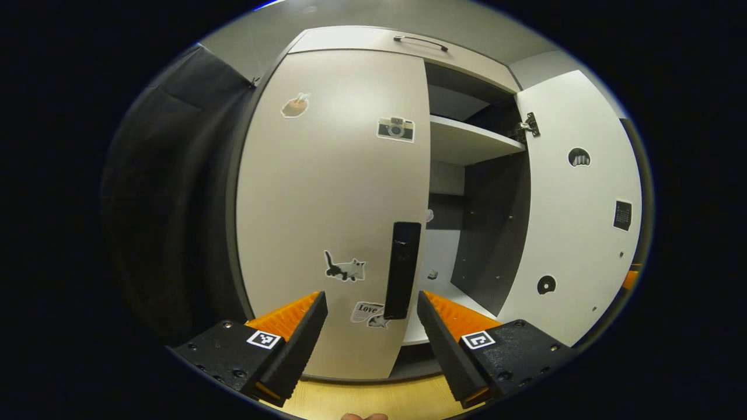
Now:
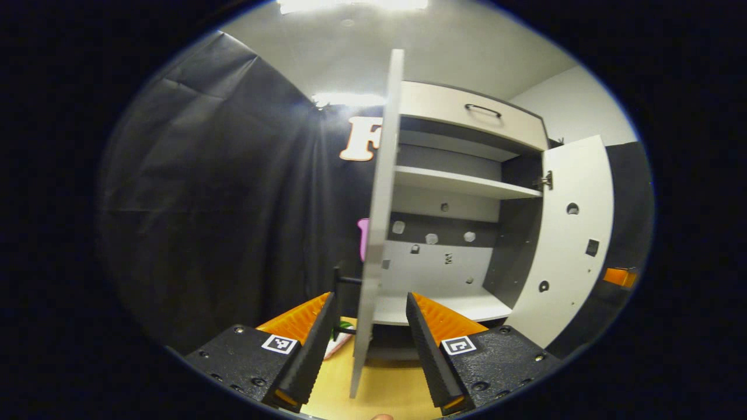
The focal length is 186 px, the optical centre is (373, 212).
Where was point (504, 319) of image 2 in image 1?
hidden
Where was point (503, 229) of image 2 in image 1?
[472, 204]
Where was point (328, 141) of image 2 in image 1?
hidden
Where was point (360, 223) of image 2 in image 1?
hidden
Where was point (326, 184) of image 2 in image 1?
hidden
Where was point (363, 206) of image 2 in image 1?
hidden
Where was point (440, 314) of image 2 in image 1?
on the gripper
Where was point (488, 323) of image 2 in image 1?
hidden
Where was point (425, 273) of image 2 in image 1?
hidden
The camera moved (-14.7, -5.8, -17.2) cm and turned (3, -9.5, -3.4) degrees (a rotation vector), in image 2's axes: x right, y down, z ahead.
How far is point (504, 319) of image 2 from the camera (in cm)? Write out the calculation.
Same point in image 1: hidden, so can't triangulate
Depth by eye ~ 40.7 cm
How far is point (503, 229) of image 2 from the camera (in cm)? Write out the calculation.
Same point in image 1: (472, 204)
Lens distortion: too large to triangulate
Depth by eye ~ 60.3 cm
